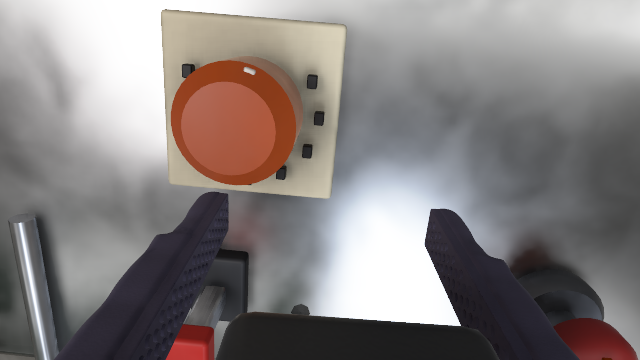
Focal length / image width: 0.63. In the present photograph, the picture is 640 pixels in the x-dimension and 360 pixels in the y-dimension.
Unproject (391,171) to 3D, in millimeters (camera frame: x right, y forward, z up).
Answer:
(48, 273, 6)

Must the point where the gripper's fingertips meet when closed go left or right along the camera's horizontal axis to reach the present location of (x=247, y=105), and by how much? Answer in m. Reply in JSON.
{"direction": "left", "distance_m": 0.039}

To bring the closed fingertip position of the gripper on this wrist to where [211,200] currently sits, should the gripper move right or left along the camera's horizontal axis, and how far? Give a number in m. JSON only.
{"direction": "left", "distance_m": 0.044}

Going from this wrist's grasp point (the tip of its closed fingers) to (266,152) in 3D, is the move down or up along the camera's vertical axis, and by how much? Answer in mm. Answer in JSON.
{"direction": "up", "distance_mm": 30}

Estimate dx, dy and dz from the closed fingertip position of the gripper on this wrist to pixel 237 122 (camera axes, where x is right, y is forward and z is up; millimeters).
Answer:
(-44, 35, 44)

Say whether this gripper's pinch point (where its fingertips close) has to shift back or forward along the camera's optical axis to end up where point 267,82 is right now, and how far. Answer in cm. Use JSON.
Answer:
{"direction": "forward", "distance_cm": 3.4}

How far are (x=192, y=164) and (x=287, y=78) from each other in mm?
72

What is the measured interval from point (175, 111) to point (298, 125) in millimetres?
64

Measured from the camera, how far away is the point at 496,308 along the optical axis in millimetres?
106

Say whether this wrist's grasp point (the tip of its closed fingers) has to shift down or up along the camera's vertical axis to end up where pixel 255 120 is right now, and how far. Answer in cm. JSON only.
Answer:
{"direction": "up", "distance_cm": 4.5}

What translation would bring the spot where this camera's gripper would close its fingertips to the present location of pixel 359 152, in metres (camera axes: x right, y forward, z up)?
(0.023, 0.101, 0.034)

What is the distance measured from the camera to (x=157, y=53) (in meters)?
0.254

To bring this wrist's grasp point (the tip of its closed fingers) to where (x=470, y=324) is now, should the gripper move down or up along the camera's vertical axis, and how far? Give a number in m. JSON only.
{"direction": "down", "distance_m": 0.025}

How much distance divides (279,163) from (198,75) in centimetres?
5.9

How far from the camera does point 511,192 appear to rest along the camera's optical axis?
0.897 ft

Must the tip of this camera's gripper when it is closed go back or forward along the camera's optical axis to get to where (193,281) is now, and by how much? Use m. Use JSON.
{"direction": "back", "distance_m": 0.045}

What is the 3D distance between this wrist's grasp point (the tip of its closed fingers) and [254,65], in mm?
89

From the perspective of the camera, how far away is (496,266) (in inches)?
4.91

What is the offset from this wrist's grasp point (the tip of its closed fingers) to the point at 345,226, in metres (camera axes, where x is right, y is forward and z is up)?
(0.015, 0.120, -0.017)

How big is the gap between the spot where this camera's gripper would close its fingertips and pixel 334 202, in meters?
0.114
